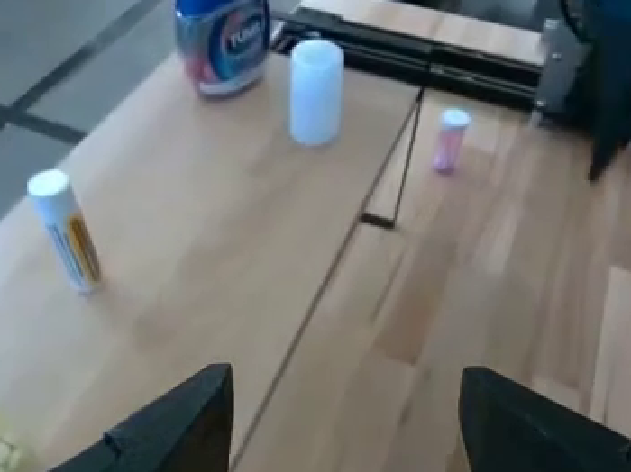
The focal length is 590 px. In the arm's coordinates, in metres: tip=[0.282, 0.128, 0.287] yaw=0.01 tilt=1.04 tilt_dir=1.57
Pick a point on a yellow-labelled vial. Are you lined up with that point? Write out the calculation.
Yellow-labelled vial: at (64, 231)
Where the gripper would land if lowered vertically: below the image
Gap right in the image ≈ -0.126 m
Gap up in the image ≈ 0.145 m
Image right, in the arm's axes = (cos(yaw), sin(yaw)) = (cos(0.01), sin(0.01)) = (1.000, 0.010)
Image up, in the arm's axes = (-sin(yaw), cos(yaw)) = (-0.010, 1.000)
Move = gap right × image right + gap up × image up = -0.126 × (1.000, 0.010) + 0.145 × (-0.010, 1.000) = (-0.127, 0.144) m
Goal = tip + move = (0.282, 0.128) + (-0.127, 0.144) = (0.155, 0.272) m
Distance to move = √((-0.127)² + 0.144²) = 0.192 m
Lined up (within 0.02 m)? 0.192 ≥ 0.02, so no
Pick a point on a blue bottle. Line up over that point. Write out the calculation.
Blue bottle: at (220, 29)
Where the gripper would land if lowered vertically: below the image
Gap right in the image ≈ -0.066 m
Gap up in the image ≈ 0.326 m
Image right, in the arm's axes = (cos(yaw), sin(yaw)) = (cos(0.01), sin(0.01)) = (1.000, 0.010)
Image up, in the arm's axes = (-sin(yaw), cos(yaw)) = (-0.010, 1.000)
Move = gap right × image right + gap up × image up = -0.066 × (1.000, 0.010) + 0.326 × (-0.010, 1.000) = (-0.069, 0.325) m
Goal = tip + move = (0.282, 0.128) + (-0.069, 0.325) = (0.213, 0.453) m
Distance to move = √((-0.069)² + 0.325²) = 0.332 m
Lined up to begin with (within 0.02 m)? 0.332 ≥ 0.02, so no
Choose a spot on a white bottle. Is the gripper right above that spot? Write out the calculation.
White bottle: at (316, 89)
Where the gripper would land if lowered vertically: below the image
Gap right in the image ≈ -0.003 m
Gap up in the image ≈ 0.273 m
Image right, in the arm's axes = (cos(yaw), sin(yaw)) = (cos(0.01), sin(0.01)) = (1.000, 0.010)
Image up, in the arm's axes = (-sin(yaw), cos(yaw)) = (-0.010, 1.000)
Move = gap right × image right + gap up × image up = -0.003 × (1.000, 0.010) + 0.273 × (-0.010, 1.000) = (-0.006, 0.273) m
Goal = tip + move = (0.282, 0.128) + (-0.006, 0.273) = (0.276, 0.401) m
Distance to move = √((-0.006)² + 0.273²) = 0.273 m
Lined up (within 0.02 m)? 0.273 ≥ 0.02, so no
